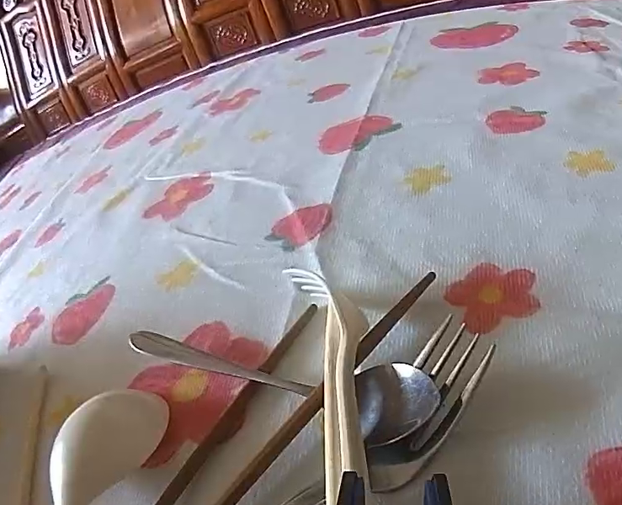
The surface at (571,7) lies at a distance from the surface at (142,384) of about 506 mm.
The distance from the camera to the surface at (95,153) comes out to 570 mm.
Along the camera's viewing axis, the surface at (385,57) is 441 mm out.
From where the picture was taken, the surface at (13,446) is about 223 mm away.
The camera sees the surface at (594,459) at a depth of 118 mm.
